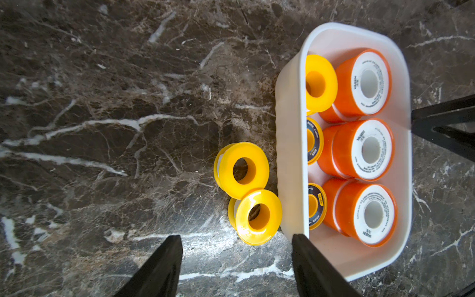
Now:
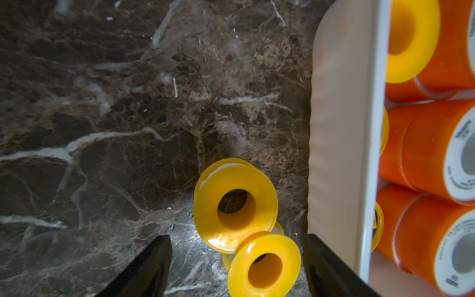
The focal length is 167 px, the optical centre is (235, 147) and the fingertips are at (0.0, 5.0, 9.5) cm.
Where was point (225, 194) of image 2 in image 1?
[237, 160]
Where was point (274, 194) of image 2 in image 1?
[267, 164]
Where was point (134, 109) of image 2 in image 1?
[184, 103]
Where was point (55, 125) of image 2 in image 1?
[134, 105]
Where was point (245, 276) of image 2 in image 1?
[246, 219]
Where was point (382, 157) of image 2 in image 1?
[322, 157]
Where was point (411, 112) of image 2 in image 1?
[335, 128]
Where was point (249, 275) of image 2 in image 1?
[248, 219]
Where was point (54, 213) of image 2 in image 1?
[120, 164]
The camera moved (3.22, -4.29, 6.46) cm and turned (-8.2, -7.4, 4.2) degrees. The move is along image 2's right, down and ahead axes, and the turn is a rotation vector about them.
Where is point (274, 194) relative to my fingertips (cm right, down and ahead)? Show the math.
Match in image 1: (267, 164)
Lens distortion: small
Without the rotation = (267, 164) rotated by (8.2, 7.4, -4.2) degrees = (290, 137)
Disparity in y = 137 - 194 = -57 px
Pixels from centre = 137 - 147 = -10 px
Depth = (focal length * move down - pixels from centre * move ahead) / disparity = (167 * (-4.29) - (-10) * 6.46) / (-57) = (-716.43 - (-64.6)) / (-57) = -651.83 / (-57) = 11.4 cm
Right of the camera: about 2.6 cm
Down from the camera: about 3.0 cm
Offset = (right, down, depth) - fingertips = (2.6, 3.0, 11.4) - (0.0, 5.0, 9.5) = (2.6, -2.0, 1.9) cm
Between the fingers? no
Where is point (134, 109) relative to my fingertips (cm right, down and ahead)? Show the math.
Match in image 1: (184, 103)
Lens distortion: small
Without the rotation = (184, 103) rotated by (8.2, 7.4, -4.2) degrees = (201, 81)
Disparity in x = 201 - 134 = 67 px
Pixels from centre = 201 - 235 = -34 px
Depth = (focal length * move right - pixels from centre * move ahead) / disparity = (167 * 3.22 - (-34) * 6.46) / 67 = (537.74 - (-219.64)) / 67 = 757.38 / 67 = 11.3 cm
Right of the camera = (x - centre x) * depth / focal length = (134 - 235) * 11.3 / 167 = -6.8 cm
Down from the camera = (y - centre y) * depth / focal length = (109 - 147) * 11.3 / 167 = -2.6 cm
Offset = (right, down, depth) - fingertips = (-6.8, -2.6, 11.3) - (0.0, 5.0, 9.5) = (-6.8, -7.6, 1.8) cm
Between the fingers? no
